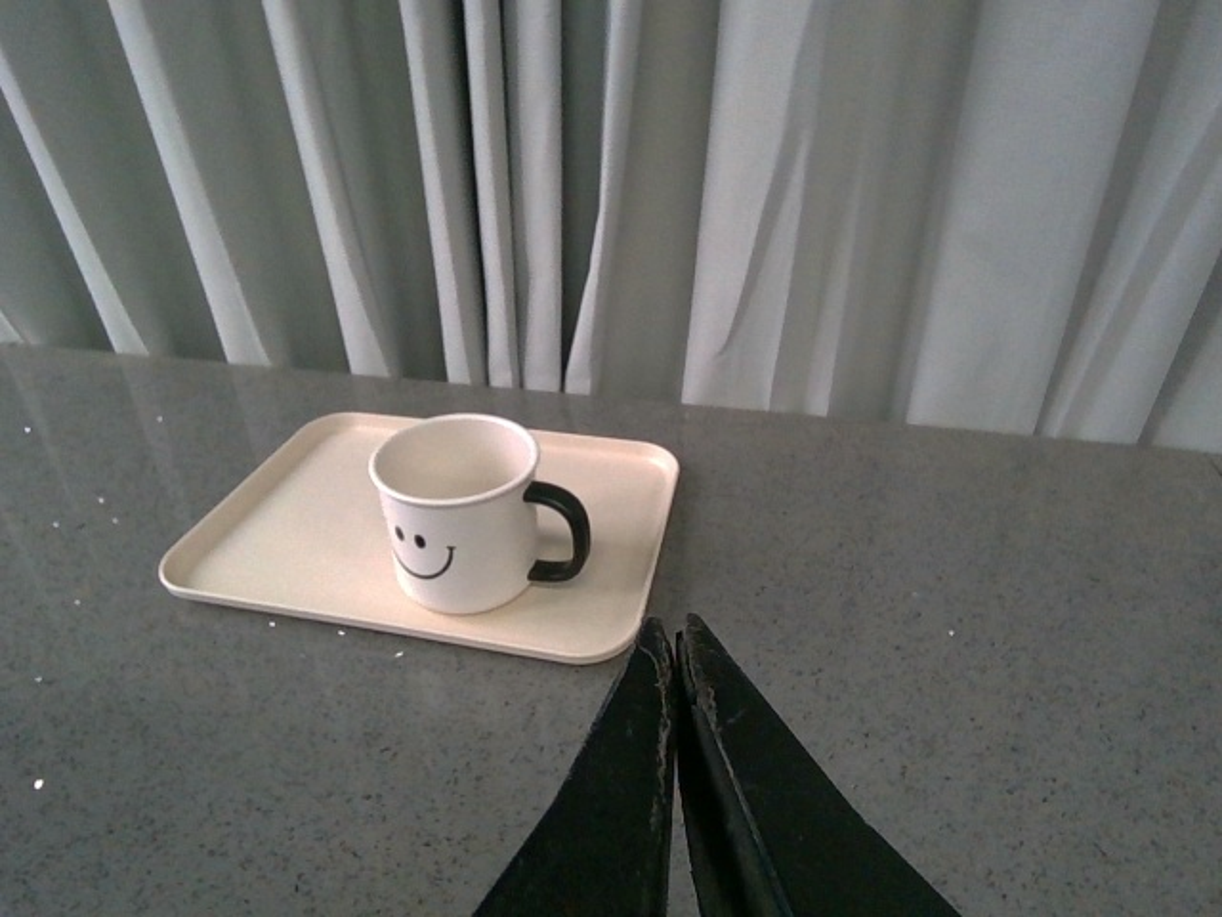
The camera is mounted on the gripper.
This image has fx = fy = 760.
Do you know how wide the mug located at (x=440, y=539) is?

9.6 centimeters

